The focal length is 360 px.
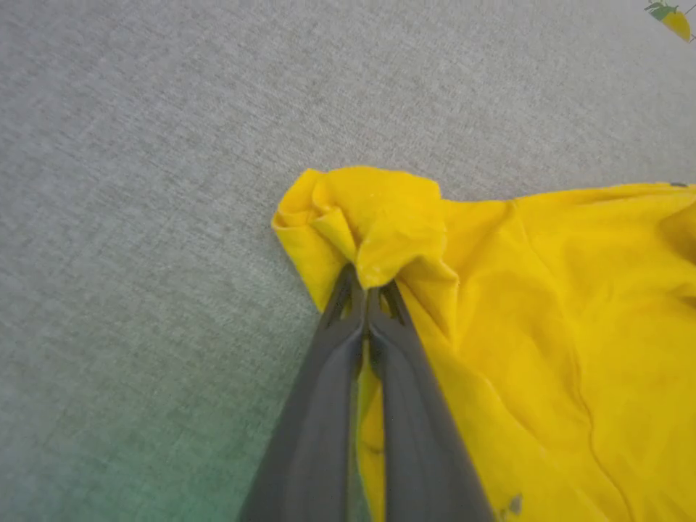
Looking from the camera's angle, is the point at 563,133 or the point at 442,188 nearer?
the point at 442,188

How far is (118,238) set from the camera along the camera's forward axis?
0.310 ft

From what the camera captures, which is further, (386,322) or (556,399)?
(556,399)

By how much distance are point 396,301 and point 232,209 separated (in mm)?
55

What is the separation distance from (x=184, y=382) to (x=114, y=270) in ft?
0.114

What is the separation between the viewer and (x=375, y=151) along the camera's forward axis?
0.120m

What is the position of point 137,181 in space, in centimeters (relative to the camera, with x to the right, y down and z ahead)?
(-6.0, -2.3, 9.9)

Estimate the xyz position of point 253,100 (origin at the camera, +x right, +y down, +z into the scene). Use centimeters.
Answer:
(-3.1, -5.3, 11.4)

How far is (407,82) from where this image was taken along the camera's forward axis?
5.19 inches

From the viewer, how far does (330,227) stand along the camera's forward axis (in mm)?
94

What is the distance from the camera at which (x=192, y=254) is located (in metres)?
0.098

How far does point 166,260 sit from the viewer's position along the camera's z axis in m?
0.096

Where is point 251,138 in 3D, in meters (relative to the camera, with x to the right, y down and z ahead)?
(-0.030, -0.039, 0.111)

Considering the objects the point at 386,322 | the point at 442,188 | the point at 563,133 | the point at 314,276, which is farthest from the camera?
the point at 563,133

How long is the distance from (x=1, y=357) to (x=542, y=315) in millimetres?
147

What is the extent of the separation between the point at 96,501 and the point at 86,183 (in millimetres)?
80

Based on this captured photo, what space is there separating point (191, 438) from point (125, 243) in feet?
0.175

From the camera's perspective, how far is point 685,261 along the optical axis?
0.130 m

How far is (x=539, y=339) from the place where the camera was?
0.109m

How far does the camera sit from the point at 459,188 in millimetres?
123

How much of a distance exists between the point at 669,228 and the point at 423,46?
12.3 cm

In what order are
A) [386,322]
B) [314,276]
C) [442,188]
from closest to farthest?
1. [386,322]
2. [314,276]
3. [442,188]
